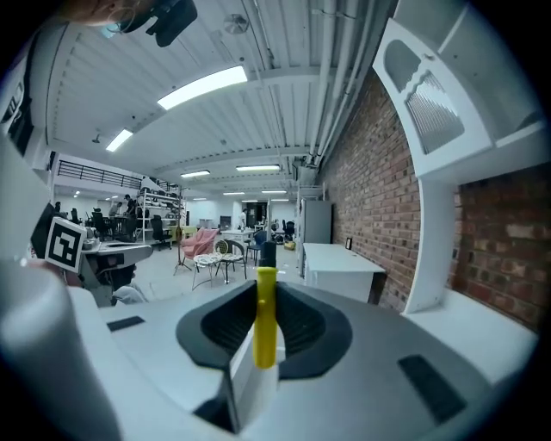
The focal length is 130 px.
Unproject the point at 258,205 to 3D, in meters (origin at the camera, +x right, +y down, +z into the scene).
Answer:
(-0.513, -0.492, 4.531)

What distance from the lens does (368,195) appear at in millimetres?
1168

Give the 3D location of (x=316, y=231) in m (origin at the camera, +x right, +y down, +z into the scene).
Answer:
(0.808, 0.222, 2.367)

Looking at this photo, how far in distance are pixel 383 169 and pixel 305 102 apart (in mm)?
1608

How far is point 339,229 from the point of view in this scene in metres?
2.022

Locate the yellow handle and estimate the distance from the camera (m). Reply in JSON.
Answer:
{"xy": [265, 324], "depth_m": 0.093}

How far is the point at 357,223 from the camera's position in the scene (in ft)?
4.590

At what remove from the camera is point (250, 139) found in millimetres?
2621

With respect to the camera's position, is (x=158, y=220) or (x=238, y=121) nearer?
(x=238, y=121)

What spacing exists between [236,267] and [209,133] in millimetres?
2901

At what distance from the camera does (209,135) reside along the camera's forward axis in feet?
7.618

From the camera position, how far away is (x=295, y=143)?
9.053 ft

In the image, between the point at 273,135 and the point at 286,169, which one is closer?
the point at 273,135

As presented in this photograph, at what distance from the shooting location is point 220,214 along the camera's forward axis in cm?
440.7

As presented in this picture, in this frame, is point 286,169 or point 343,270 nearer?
point 343,270

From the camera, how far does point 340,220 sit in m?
1.995

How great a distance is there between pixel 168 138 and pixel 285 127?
99.69 inches

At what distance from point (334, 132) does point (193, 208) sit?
4939 mm
